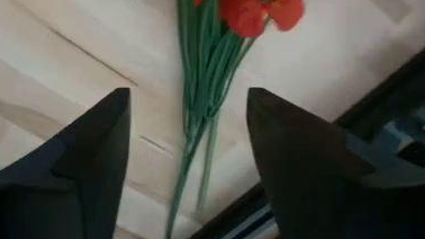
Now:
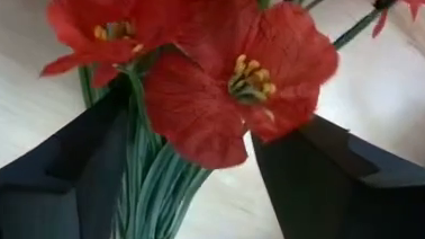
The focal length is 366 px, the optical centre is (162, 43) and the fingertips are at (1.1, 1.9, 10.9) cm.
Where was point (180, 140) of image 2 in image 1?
[235, 22]
